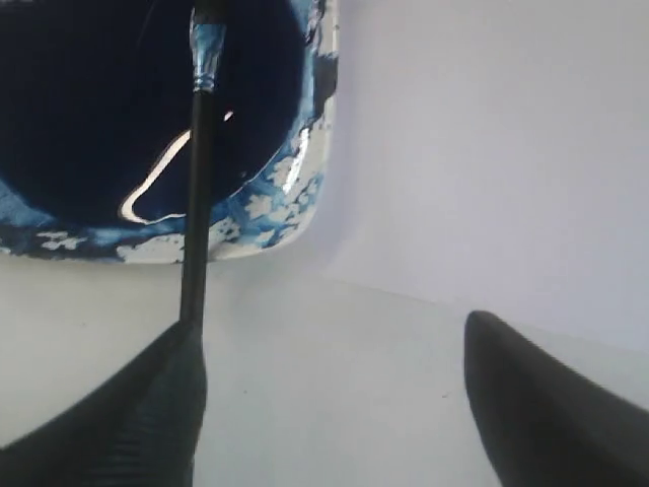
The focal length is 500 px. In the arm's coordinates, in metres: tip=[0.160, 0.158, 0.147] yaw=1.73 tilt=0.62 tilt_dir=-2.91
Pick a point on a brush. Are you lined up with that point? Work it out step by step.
Brush: pixel (195, 171)
Going straight down, the gripper lands at: (334, 358)
Error right in the picture: about -0.077 m
Error up in the picture: about 0.097 m
Picture right, in the arm's axes = (cos(yaw), sin(yaw)) = (cos(1.73), sin(1.73)) = (-0.159, 0.987)
Picture up, in the arm's axes = (-sin(yaw), cos(yaw)) = (-0.987, -0.159)
Move = error right * picture right + error up * picture up = -0.077 * (-0.159, 0.987) + 0.097 * (-0.987, -0.159) = (-0.083, -0.091) m
Goal = tip + move = (0.160, 0.158) + (-0.083, -0.091) = (0.077, 0.067) m
Distance to move = sqrt((-0.083)^2 + (-0.091)^2) = 0.123 m
Lined up (within 0.02 m)? 0.123 >= 0.02, so no
